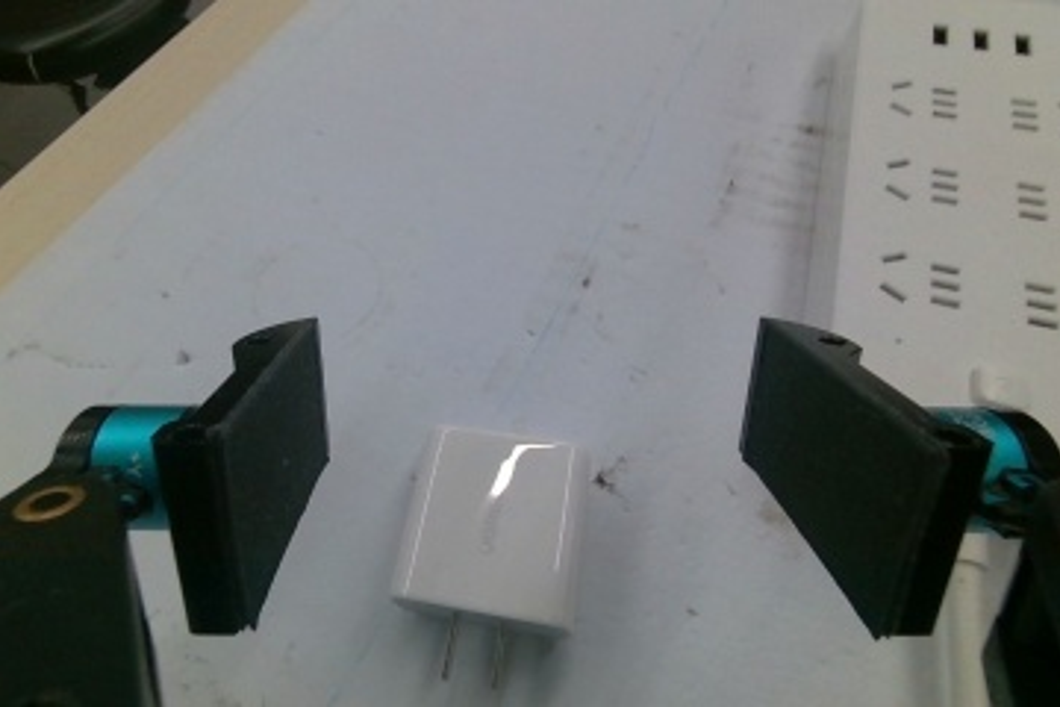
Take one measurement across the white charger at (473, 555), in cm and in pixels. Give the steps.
Real span ≈ 4.6 cm
Endpoints: (400, 547), (576, 568)
Apparent span = sqrt((576 - 400)^2 + (568 - 547)^2) = 177 px
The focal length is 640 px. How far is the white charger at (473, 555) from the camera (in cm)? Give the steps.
Depth = focal length * real span / apparent span = 640 * 4.6 / 177 = 16.6 cm
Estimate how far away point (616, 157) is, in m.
0.268
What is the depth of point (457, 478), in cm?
17.4
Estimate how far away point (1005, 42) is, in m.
0.241
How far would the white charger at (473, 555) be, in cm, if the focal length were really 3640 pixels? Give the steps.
Depth = focal length * real span / apparent span = 3640 * 4.6 / 177 = 94.6 cm
